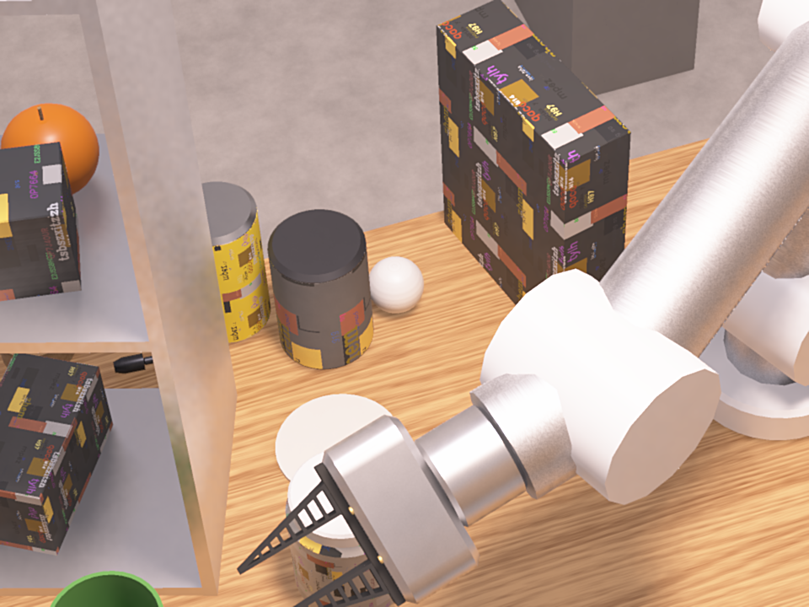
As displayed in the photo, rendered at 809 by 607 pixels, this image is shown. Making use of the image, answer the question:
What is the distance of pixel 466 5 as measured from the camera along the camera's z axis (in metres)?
3.181

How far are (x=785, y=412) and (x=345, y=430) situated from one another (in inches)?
12.85

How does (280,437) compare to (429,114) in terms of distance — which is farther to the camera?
(429,114)

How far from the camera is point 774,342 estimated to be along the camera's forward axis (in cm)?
147.8

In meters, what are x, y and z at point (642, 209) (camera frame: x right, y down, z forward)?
(0.195, -0.077, 1.715)

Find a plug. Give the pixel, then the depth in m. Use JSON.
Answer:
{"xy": [131, 363], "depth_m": 1.617}

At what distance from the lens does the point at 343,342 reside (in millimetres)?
1595

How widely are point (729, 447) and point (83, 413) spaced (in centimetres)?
47.6

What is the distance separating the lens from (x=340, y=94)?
10.062 feet

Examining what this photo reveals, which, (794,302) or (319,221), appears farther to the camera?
(319,221)

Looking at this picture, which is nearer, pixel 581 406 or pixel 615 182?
pixel 581 406

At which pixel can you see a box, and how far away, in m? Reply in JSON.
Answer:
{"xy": [524, 153], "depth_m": 1.508}

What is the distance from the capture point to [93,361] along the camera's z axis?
1636 millimetres

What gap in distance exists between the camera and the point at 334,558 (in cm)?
140.8

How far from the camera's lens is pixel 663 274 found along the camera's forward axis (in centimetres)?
126.5

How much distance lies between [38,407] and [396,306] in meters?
0.295

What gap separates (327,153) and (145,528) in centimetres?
151.9

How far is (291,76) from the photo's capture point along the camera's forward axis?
3.096 metres

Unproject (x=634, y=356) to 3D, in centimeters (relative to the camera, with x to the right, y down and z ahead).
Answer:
(13.5, 3.1, 122.9)
